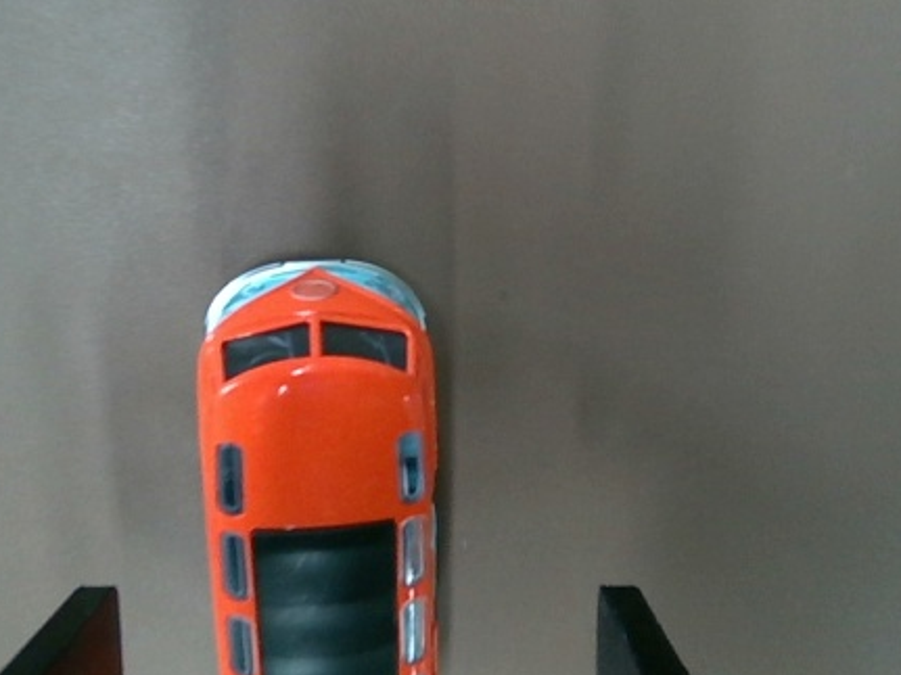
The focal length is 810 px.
How far is the bus at <318, 508> from the fingertips, broken down into sideways, up-down and forward-back?
[1] left 0.3 inches, then down 0.9 inches, then back 0.3 inches [2] left 0.3 inches, then up 0.9 inches, then back 0.3 inches
2
